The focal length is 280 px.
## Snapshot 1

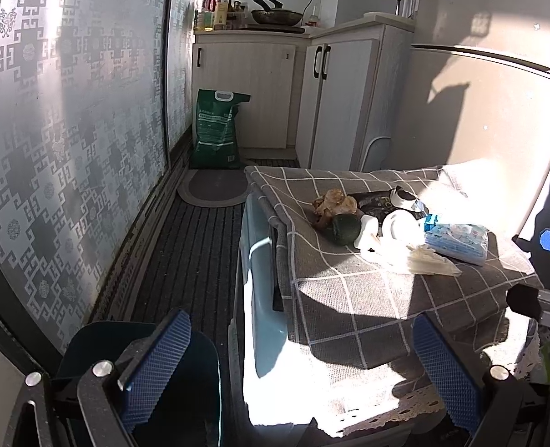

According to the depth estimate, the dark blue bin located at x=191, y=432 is 41.7 centimetres from the camera.
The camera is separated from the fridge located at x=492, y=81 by 26.9 centimetres.
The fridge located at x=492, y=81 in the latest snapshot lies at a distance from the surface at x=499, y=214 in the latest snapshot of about 19.5 centimetres.
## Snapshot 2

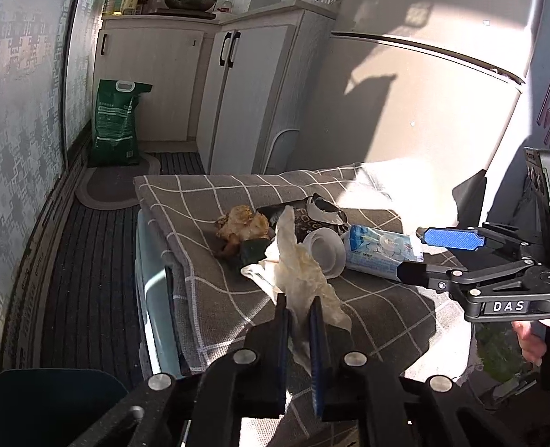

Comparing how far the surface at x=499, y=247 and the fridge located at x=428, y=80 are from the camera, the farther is the fridge located at x=428, y=80.
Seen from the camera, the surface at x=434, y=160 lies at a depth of 30.5 centimetres.
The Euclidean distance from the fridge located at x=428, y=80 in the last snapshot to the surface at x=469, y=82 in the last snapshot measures 6.1 centimetres.
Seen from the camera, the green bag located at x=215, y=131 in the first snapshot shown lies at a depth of 135.1 centimetres.
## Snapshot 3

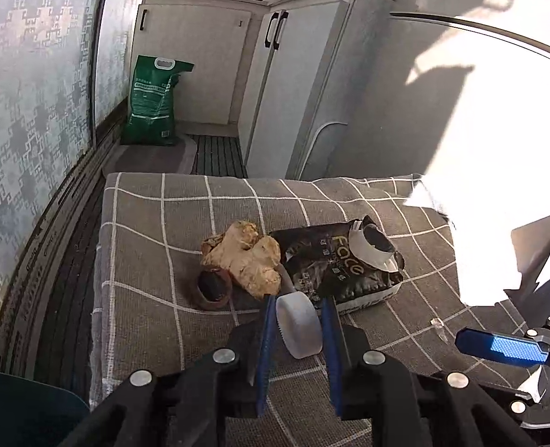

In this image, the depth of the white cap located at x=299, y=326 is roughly 10.8 centimetres.
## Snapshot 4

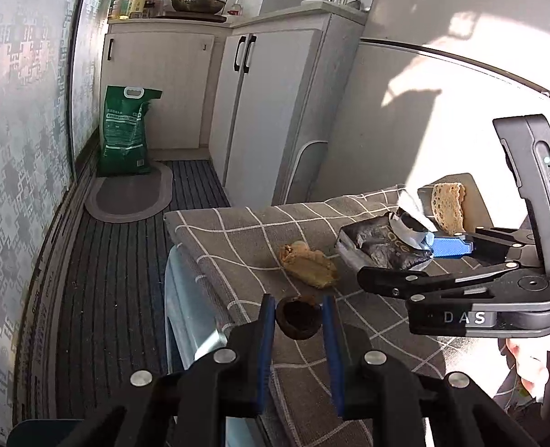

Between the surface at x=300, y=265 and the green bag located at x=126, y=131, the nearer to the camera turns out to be the surface at x=300, y=265.
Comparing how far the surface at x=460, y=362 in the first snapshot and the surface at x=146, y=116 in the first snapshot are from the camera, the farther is the surface at x=146, y=116 in the first snapshot.
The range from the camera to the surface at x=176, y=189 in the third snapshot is 18.2 centimetres.
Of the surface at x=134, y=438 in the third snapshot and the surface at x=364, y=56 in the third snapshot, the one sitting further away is the surface at x=364, y=56 in the third snapshot.
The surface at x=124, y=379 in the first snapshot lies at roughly 6.6 centimetres from the camera.
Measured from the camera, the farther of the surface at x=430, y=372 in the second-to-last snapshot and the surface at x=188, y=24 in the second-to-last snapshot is the surface at x=188, y=24 in the second-to-last snapshot.
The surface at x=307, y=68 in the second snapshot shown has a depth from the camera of 54.3 centimetres.
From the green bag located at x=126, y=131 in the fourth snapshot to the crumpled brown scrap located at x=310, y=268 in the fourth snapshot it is 122.0 centimetres.
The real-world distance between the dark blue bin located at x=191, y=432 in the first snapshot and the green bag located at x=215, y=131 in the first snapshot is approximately 128.3 centimetres.
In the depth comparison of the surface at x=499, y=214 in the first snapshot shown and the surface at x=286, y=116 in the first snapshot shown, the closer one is the surface at x=499, y=214 in the first snapshot shown.
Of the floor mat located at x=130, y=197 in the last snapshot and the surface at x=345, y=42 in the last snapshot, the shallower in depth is the surface at x=345, y=42 in the last snapshot.
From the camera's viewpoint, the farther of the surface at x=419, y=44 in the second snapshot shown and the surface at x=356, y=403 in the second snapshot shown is the surface at x=419, y=44 in the second snapshot shown.
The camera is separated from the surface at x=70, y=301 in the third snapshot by 52.8 centimetres.
